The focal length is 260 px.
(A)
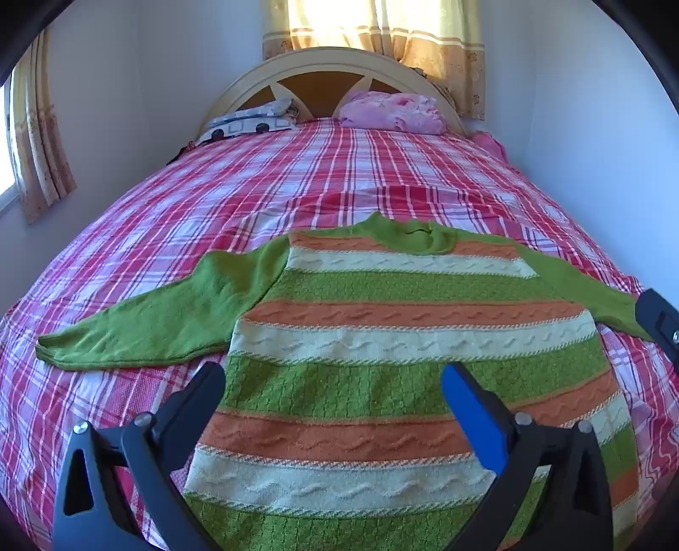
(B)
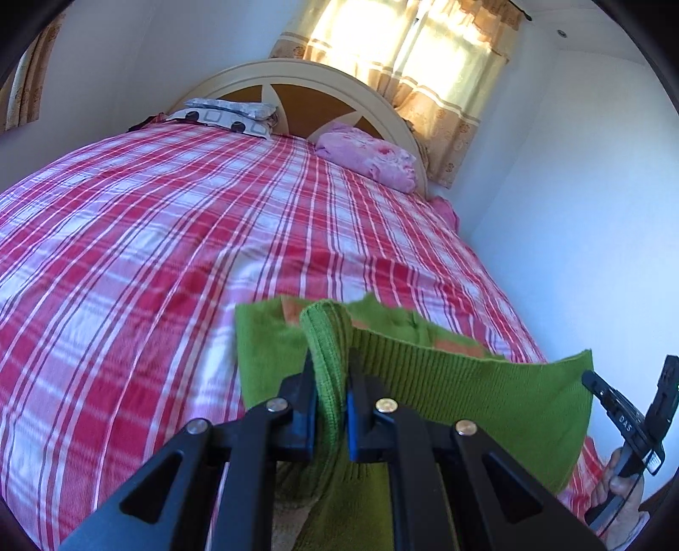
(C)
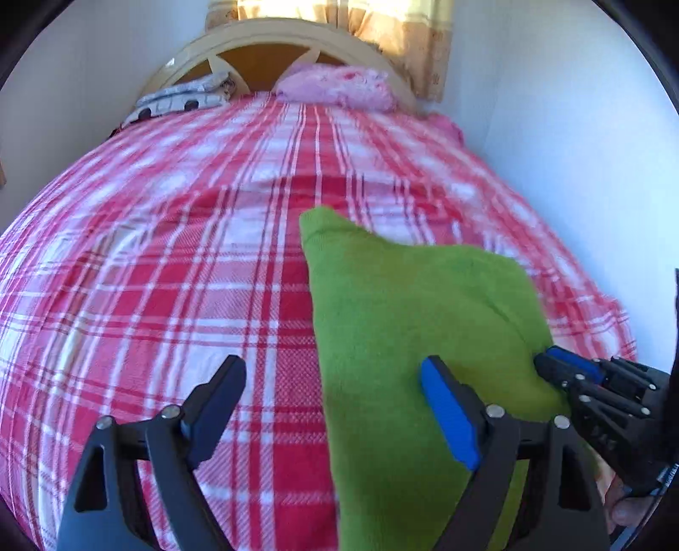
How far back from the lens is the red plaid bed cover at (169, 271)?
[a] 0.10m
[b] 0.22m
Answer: b
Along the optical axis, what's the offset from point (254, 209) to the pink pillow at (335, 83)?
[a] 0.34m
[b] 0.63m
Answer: b
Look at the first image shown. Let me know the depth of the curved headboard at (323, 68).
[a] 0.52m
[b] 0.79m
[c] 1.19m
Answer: c
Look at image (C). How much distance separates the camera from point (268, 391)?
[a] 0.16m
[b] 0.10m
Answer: a
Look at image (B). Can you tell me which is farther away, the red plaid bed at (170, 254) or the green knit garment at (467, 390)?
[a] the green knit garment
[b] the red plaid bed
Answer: b
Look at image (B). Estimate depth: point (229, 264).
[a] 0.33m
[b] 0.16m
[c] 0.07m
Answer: a
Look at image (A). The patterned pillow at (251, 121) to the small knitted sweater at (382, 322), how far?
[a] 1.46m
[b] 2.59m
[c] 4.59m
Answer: a
